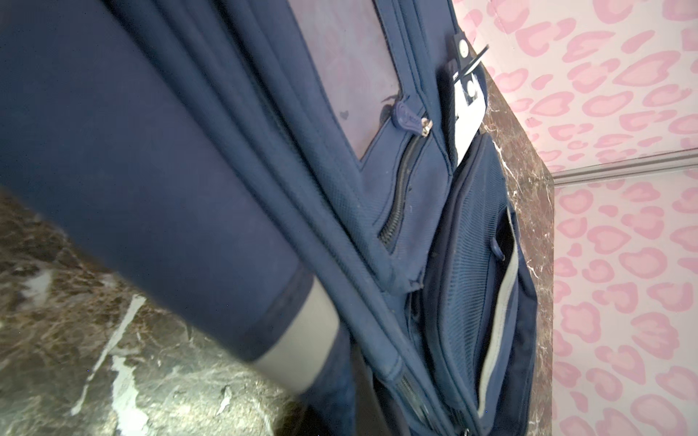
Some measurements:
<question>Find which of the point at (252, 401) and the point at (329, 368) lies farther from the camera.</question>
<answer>point at (252, 401)</answer>
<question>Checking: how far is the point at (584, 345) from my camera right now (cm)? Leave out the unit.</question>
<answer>61.1</answer>
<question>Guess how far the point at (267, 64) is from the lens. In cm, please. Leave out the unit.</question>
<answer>6.5</answer>
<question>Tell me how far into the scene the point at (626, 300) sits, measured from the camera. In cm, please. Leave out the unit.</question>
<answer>58.5</answer>
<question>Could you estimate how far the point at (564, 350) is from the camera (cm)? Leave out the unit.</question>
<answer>63.4</answer>
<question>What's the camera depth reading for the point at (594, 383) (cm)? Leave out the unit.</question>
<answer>58.1</answer>
